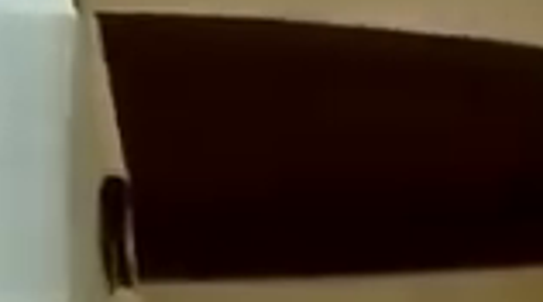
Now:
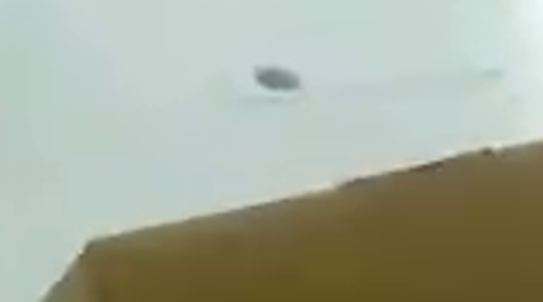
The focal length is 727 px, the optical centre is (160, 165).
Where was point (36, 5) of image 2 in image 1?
out of view
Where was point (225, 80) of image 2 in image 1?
out of view
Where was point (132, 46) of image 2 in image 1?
out of view
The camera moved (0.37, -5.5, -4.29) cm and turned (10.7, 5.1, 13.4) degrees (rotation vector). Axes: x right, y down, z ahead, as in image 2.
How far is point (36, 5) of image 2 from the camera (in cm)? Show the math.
Match in image 1: out of view, so can't triangulate
Depth by eye ≈ 75.3 cm
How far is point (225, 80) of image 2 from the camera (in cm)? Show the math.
Match in image 1: out of view, so can't triangulate
Depth by eye ≈ 61.1 cm
